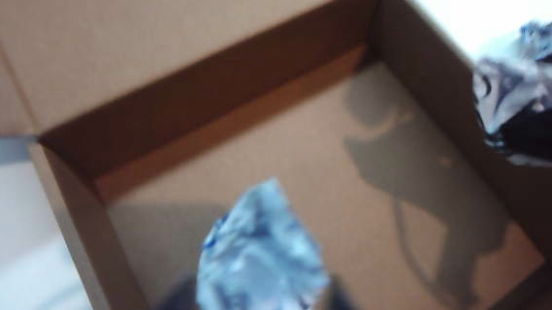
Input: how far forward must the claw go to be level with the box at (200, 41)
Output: 14.8 cm
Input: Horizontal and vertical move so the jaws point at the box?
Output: Left 4.5 cm, then up 0.4 cm
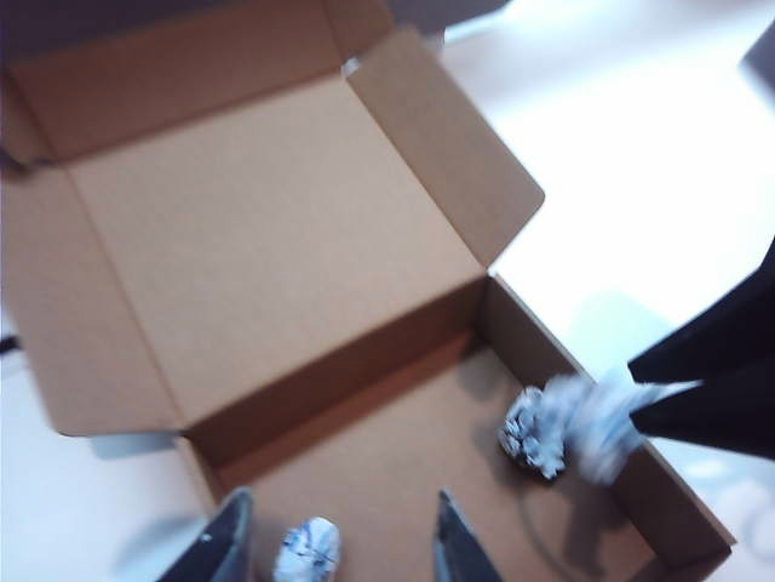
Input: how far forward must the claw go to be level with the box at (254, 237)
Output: 24.0 cm
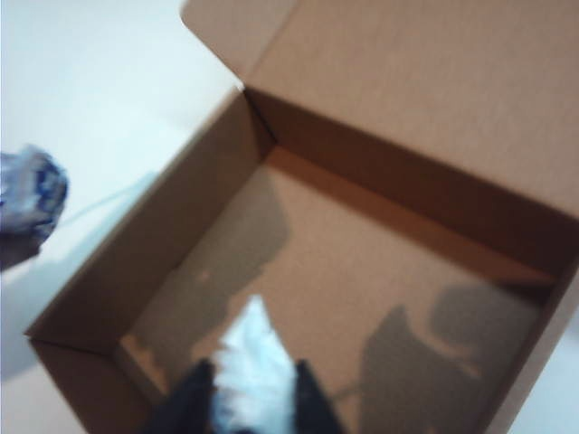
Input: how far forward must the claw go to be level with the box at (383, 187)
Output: 15.5 cm
